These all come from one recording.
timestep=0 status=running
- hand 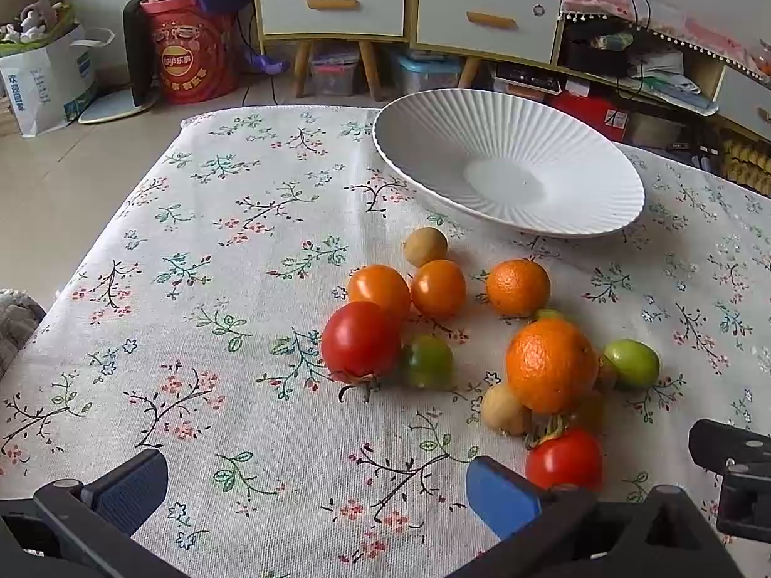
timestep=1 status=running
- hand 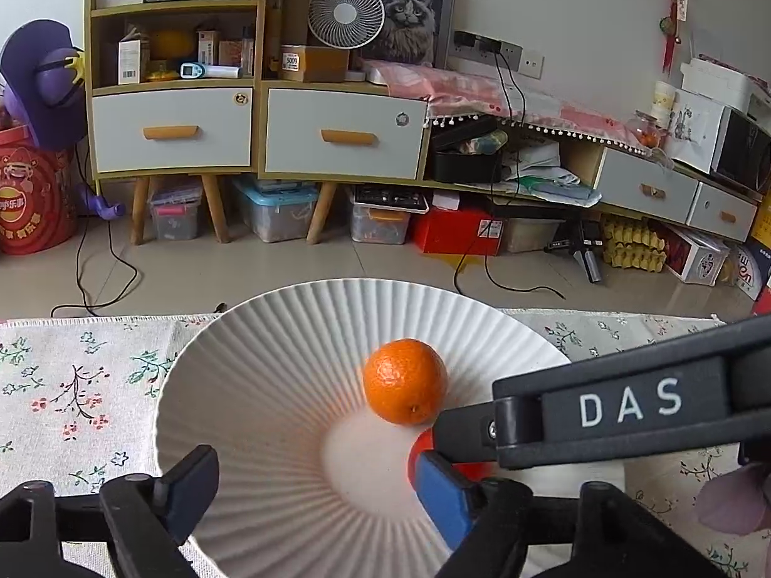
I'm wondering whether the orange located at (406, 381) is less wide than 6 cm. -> Yes
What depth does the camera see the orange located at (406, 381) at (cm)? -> 20.1 cm
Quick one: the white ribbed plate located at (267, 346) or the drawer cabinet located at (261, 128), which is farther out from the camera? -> The drawer cabinet
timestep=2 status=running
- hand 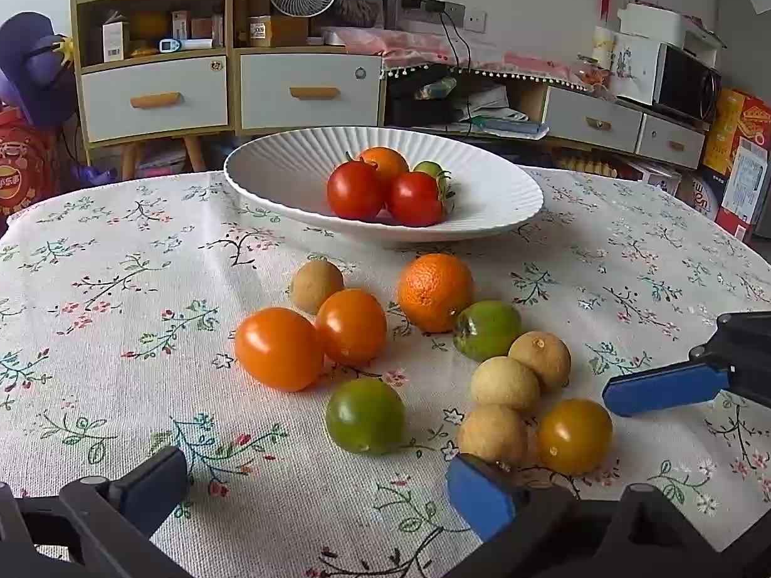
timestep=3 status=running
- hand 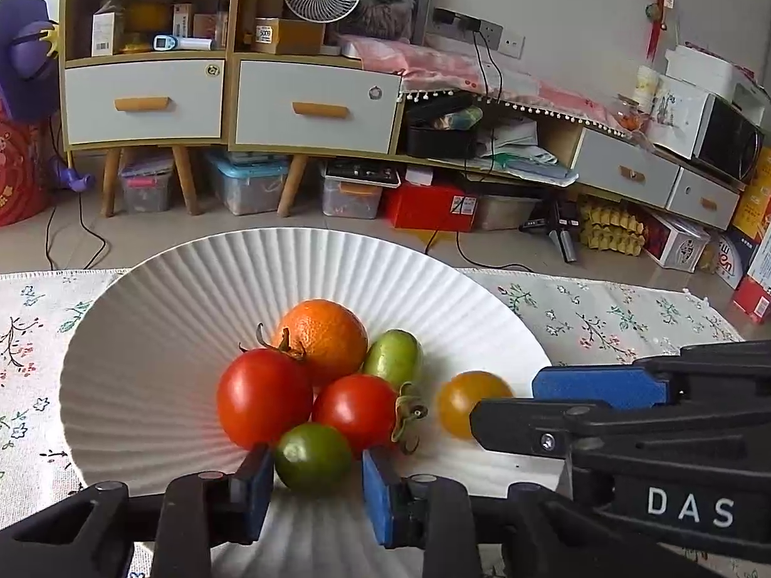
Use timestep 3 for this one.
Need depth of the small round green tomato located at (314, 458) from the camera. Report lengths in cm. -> 14.9 cm
